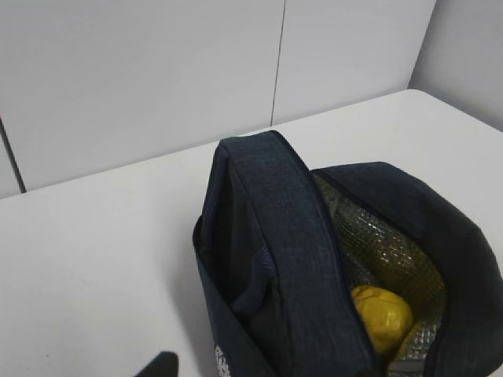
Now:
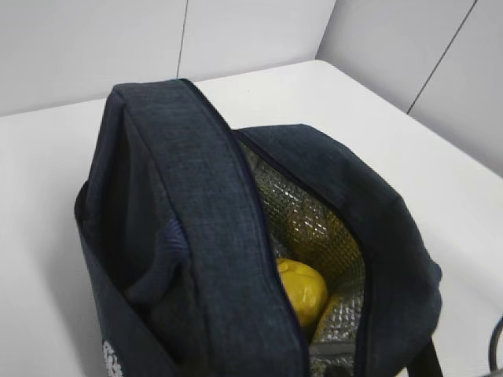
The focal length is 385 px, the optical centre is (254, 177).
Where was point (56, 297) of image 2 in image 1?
[176, 304]
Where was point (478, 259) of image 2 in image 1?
out of view
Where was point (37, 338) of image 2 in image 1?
[161, 336]
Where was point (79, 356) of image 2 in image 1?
[193, 353]
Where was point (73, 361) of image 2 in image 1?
[188, 357]
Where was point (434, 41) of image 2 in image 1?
out of view
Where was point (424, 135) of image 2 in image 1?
out of view
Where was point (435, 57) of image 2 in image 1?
out of view
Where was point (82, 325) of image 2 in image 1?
[194, 328]
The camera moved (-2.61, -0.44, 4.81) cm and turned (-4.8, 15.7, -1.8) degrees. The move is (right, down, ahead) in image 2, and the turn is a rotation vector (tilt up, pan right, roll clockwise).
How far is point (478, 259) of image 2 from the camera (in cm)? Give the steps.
In image 1: out of view, so can't triangulate
Estimated depth ≈ 45.3 cm
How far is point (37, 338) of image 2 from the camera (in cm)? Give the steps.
In image 1: (161, 336)
Lens distortion: small
Without the rotation = (161, 336) rotated by (4.8, -15.7, 1.8) degrees = (38, 310)
Parallax in y = 310 − 338 = -28 px
Pixels from centre = 310 − 177 = 133 px
Depth = (focal length × move down − pixels from centre × move ahead) ÷ parallax = (385 × (-0.44) − 133 × 4.81) ÷ (-28) = (-169.4 − 639.73) ÷ (-28) = -809.13 ÷ (-28) = 28.9 cm
